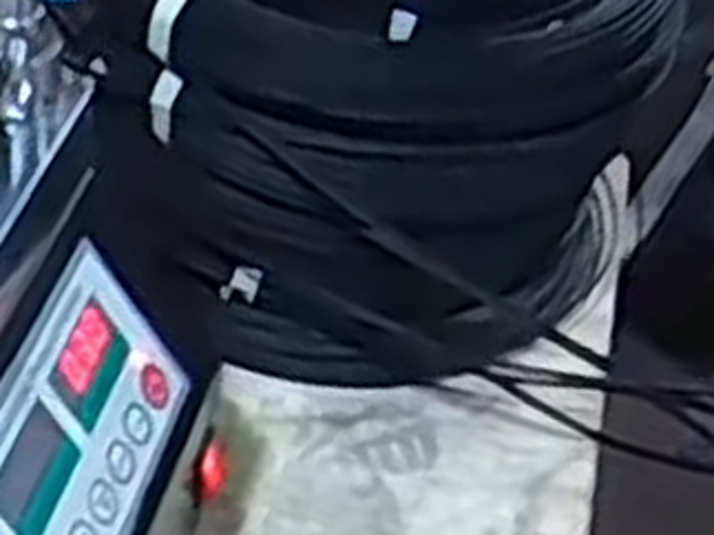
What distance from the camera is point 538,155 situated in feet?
2.764

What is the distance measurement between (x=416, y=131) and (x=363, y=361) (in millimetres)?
158

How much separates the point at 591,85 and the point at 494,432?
189 mm

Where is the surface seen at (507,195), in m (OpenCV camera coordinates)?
(0.076, -0.037, 0.845)

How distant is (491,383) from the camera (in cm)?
88.4

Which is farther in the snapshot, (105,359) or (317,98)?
(317,98)

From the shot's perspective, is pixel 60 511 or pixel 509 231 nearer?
pixel 60 511

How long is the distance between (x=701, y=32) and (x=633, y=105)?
1853mm

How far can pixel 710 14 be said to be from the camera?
274.2cm

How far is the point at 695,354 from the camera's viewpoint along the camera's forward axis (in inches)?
85.38

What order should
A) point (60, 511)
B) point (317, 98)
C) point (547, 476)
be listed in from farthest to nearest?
1. point (547, 476)
2. point (317, 98)
3. point (60, 511)

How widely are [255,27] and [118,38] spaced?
0.087m

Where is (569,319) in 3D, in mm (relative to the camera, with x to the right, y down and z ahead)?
(118, 29, 930)

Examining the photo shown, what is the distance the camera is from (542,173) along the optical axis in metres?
0.860

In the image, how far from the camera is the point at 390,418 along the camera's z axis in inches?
34.20

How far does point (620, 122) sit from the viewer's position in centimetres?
91.2

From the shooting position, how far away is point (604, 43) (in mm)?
826

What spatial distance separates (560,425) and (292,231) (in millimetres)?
178

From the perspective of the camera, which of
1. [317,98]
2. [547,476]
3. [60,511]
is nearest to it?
[60,511]

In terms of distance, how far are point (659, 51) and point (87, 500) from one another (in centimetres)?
42.2

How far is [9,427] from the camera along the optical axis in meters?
0.607

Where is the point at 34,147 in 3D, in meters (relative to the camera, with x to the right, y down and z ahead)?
(-0.129, -0.048, 0.645)

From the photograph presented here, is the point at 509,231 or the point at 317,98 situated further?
the point at 509,231
